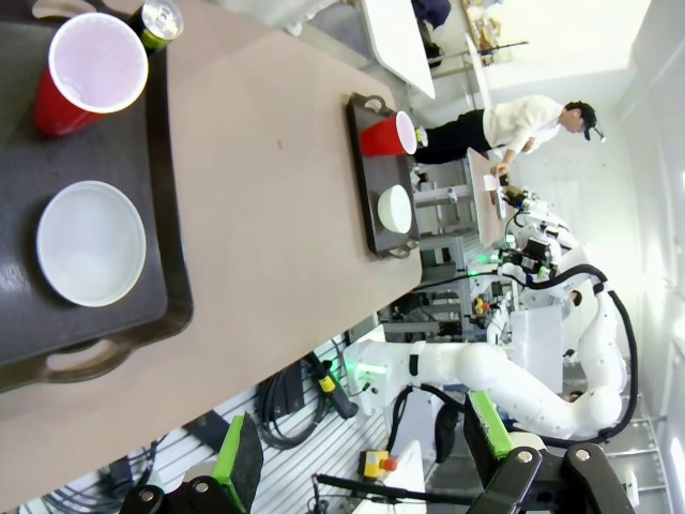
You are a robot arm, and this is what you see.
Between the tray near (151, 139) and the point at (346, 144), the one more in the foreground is the tray near (151, 139).
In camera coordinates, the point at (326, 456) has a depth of 89.7 centimetres.
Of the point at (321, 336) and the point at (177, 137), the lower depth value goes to the point at (177, 137).
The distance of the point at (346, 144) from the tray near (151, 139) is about 49.1 centimetres.
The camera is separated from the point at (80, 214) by 32.9 centimetres.
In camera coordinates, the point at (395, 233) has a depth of 99.4 centimetres.
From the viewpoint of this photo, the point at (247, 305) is 53.8 centimetres away.
